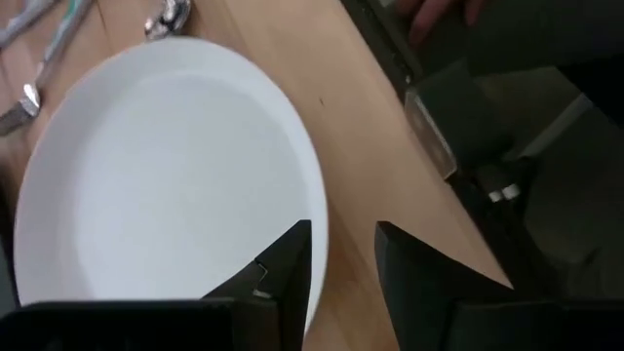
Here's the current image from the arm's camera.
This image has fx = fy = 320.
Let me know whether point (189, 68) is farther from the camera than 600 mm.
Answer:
No.
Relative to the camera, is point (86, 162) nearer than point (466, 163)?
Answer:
No.
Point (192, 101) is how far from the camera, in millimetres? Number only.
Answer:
241
